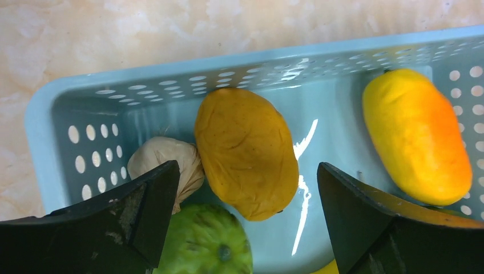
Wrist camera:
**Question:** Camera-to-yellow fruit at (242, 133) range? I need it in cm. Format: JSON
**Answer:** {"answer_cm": 14.5}

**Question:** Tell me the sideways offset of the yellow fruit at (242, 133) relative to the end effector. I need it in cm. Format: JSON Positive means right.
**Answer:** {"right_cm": -0.2}

